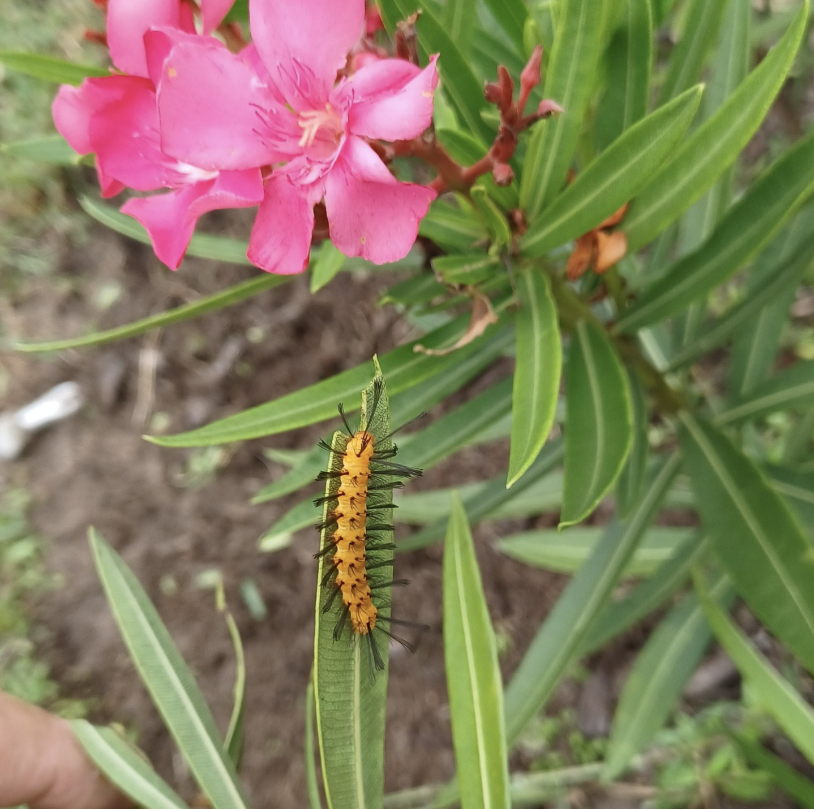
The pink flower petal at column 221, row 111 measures 1.9cm across.
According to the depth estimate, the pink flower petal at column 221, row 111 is 17.4cm from the camera.
